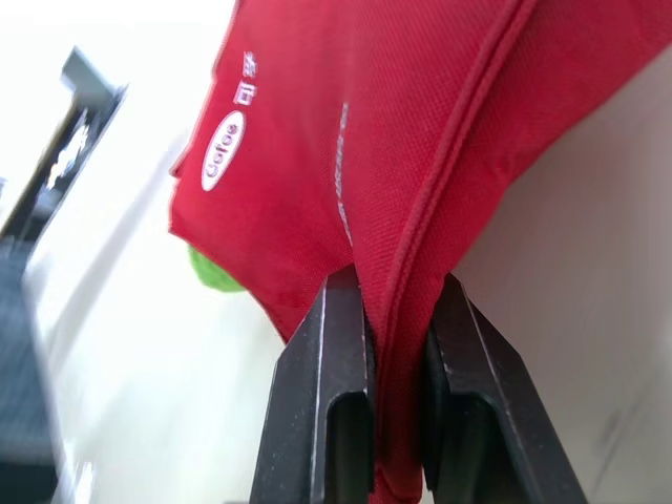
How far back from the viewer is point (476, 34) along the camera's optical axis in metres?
0.060

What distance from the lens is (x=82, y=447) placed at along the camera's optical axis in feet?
0.814

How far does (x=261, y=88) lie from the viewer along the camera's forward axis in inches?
6.08

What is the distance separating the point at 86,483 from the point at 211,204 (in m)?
0.185

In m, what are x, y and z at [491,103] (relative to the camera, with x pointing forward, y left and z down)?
(0.064, -0.024, -0.023)

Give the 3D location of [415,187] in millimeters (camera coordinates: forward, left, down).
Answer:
(63, -12, -9)

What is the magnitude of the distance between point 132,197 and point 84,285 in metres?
0.094

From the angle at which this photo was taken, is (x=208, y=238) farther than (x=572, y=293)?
Yes

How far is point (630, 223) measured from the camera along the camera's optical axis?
0.312ft

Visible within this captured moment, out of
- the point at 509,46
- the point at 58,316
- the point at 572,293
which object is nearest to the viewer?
the point at 509,46

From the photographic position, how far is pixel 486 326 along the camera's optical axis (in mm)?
64

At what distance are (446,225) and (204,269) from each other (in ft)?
0.474

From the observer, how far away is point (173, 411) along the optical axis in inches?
7.78

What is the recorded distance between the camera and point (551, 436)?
55 mm

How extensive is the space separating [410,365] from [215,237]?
0.110 meters

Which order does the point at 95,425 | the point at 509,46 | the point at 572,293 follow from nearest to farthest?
the point at 509,46
the point at 572,293
the point at 95,425

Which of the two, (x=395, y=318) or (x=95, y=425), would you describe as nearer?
(x=395, y=318)

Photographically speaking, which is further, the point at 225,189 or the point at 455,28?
the point at 225,189

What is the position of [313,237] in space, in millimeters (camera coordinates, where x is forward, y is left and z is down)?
(120, 7, -3)

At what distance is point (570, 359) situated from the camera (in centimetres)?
9.1

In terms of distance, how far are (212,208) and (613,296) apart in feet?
0.438

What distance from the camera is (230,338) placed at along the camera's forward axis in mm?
191
